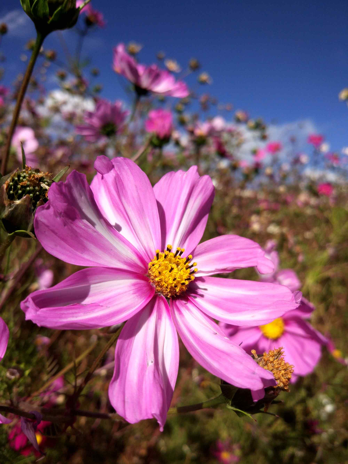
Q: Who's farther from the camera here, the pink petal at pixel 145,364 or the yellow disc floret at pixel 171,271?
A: yellow disc floret
